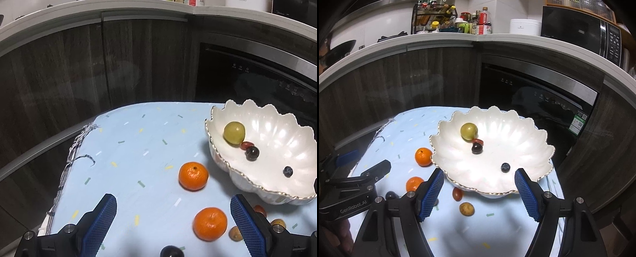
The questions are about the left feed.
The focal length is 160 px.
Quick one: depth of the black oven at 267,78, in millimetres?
445 millimetres.

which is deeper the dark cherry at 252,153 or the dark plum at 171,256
The dark cherry.

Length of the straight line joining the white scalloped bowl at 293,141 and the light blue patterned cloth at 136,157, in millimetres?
366 millimetres.

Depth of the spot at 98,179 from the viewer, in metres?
0.25 metres.

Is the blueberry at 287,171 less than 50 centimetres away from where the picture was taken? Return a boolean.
True

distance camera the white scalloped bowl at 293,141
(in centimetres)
29 centimetres.

